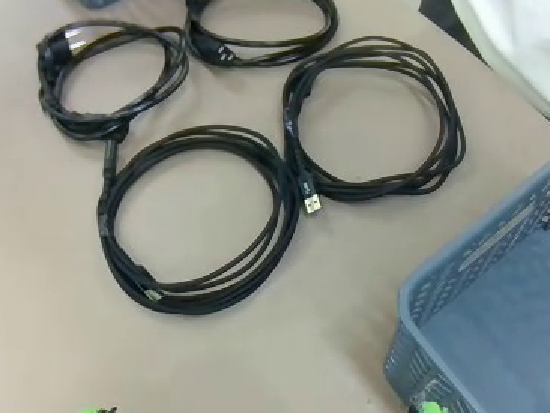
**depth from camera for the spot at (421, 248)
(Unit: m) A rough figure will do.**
0.43 meters

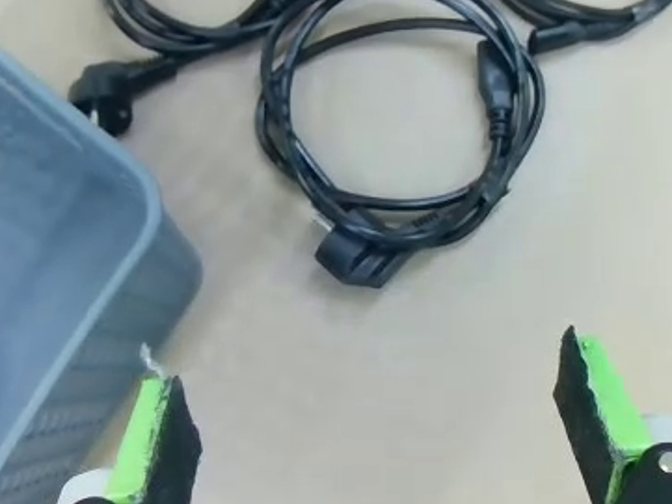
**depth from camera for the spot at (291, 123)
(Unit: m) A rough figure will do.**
0.37 meters

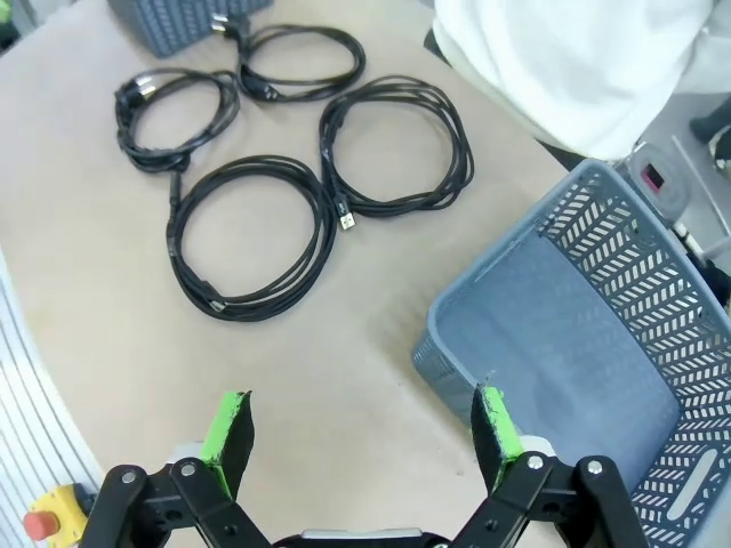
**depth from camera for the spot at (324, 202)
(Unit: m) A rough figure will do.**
0.40 meters

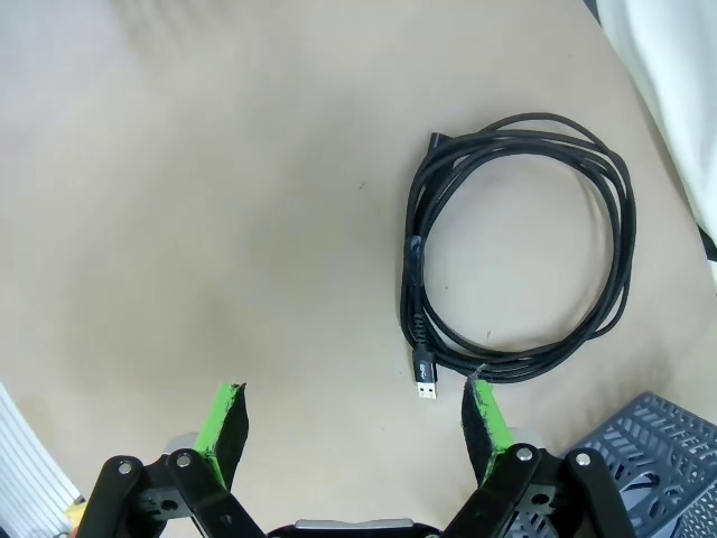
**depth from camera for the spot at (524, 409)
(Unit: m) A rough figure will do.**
0.27 meters

